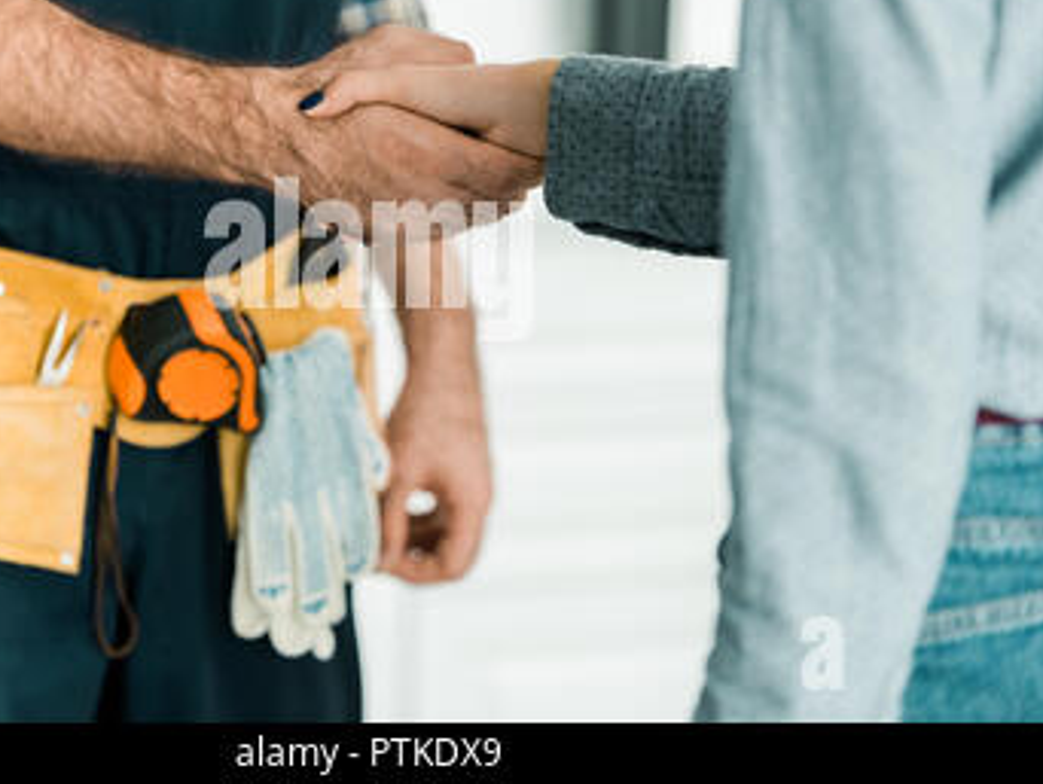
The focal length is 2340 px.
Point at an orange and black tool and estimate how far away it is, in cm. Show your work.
Position in the image: (187, 364)
Edges: (111, 346), (257, 379)
Span in the image = sqrt((257 - 111)^2 + (379 - 346)^2) = 150 px
True span: about 8.3 cm
Depth = focal length * true span / span in the image = 2340 * 8.3 / 150 = 129.5 cm
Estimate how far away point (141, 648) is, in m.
1.362
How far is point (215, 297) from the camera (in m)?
1.323
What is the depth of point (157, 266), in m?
1.322
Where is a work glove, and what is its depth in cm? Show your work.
Position in the image: (306, 501)
Edges: (288, 657), (327, 330)
Span in the image = sqrt((327 - 288)^2 + (657 - 330)^2) = 329 px
True span: about 19.0 cm
Depth = focal length * true span / span in the image = 2340 * 19.0 / 329 = 135.1 cm
